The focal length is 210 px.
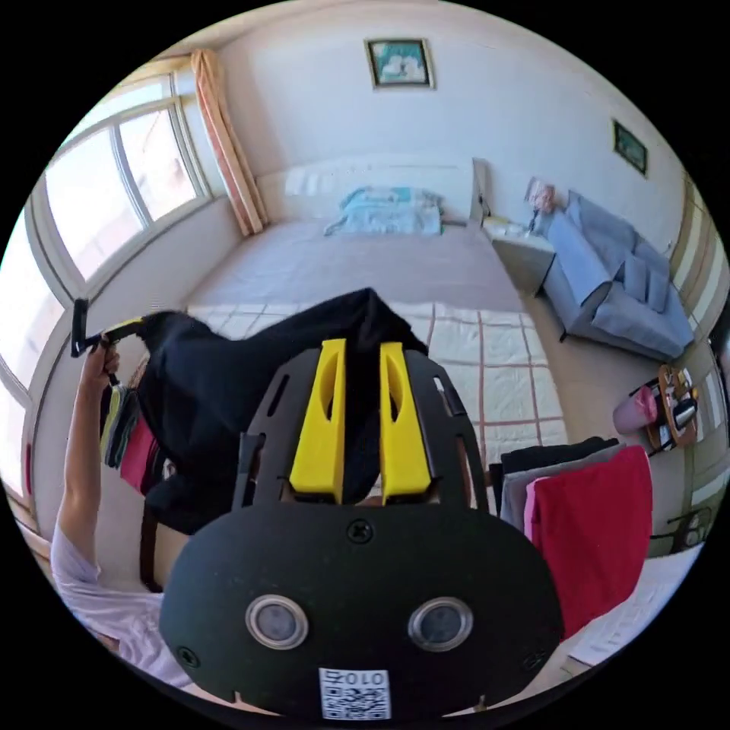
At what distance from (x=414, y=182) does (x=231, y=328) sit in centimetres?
174.5

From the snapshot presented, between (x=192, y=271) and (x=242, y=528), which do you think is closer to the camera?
(x=242, y=528)

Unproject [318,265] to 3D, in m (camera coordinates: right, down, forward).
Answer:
(-0.271, -0.604, 1.107)

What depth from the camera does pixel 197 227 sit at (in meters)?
1.134

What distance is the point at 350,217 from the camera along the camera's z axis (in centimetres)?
133.6

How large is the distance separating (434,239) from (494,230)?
70.0 centimetres

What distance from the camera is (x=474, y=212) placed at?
139.2 cm

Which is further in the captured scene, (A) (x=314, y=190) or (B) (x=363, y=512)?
(A) (x=314, y=190)

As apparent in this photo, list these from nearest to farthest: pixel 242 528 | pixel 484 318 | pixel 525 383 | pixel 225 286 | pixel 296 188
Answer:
pixel 242 528 → pixel 525 383 → pixel 484 318 → pixel 225 286 → pixel 296 188

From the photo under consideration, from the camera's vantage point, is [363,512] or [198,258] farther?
[198,258]

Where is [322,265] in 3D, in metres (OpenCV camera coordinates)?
(-0.248, -0.605, 1.103)

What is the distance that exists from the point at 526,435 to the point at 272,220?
254.5 cm

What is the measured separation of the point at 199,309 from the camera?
1.034m

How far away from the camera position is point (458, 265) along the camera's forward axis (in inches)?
38.30

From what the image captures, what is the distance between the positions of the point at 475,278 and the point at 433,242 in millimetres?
448

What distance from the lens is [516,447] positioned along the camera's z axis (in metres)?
0.462

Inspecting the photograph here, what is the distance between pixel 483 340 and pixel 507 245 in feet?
4.242

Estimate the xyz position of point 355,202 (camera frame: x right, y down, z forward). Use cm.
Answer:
(-8.1, -131.0, 134.5)

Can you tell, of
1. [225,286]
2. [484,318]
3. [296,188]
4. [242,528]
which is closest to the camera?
[242,528]

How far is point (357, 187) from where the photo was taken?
55.92 inches

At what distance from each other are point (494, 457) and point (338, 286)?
3.008 ft

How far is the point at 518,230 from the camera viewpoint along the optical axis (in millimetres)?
1333

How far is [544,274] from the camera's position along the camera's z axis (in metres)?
1.380
